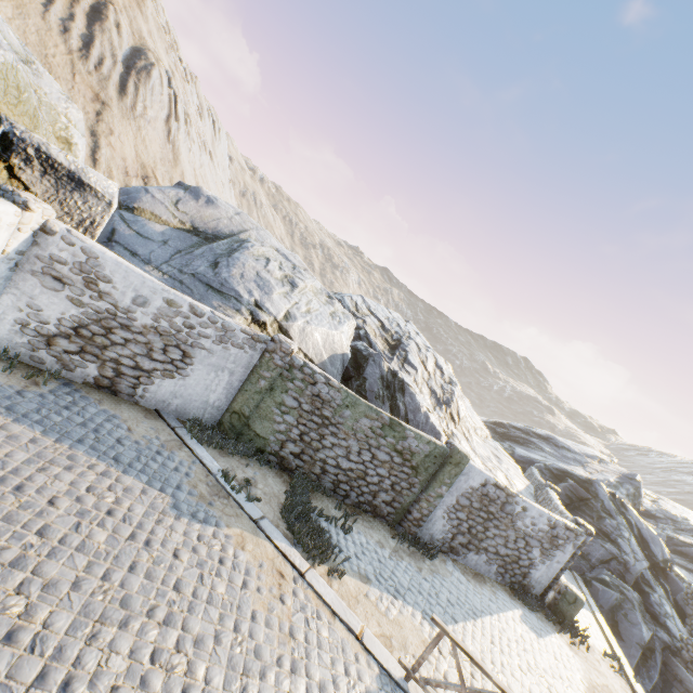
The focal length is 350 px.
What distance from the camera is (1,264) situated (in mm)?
6680

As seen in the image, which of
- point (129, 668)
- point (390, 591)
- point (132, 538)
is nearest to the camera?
point (129, 668)

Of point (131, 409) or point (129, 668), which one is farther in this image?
point (131, 409)

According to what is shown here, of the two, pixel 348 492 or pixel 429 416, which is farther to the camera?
pixel 429 416

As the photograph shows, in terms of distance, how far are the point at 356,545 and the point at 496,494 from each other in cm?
511

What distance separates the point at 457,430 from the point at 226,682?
1574 centimetres

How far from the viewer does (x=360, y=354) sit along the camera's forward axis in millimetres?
14703

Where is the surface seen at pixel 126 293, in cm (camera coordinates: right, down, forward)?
(-497, -119, 782)

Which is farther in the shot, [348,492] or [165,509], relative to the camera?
[348,492]

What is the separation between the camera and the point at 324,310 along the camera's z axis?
526 inches

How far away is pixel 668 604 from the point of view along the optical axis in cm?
1722

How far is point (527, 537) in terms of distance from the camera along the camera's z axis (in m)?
11.6

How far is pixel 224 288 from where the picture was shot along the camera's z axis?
33.7 feet

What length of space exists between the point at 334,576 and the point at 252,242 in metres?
11.3

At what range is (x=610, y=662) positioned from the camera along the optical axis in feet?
37.6

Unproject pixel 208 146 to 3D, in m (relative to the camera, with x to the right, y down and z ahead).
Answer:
(-17.82, -25.78, 44.72)

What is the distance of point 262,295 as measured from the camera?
10.9 metres

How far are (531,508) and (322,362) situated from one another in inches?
335

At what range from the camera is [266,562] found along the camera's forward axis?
6.61m

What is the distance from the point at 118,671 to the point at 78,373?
6225 millimetres

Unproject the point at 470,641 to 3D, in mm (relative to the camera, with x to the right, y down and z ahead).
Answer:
(2902, 6906, 8109)

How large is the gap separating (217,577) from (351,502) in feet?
17.6

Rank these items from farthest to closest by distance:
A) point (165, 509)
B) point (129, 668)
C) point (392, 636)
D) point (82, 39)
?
point (82, 39) > point (392, 636) > point (165, 509) > point (129, 668)
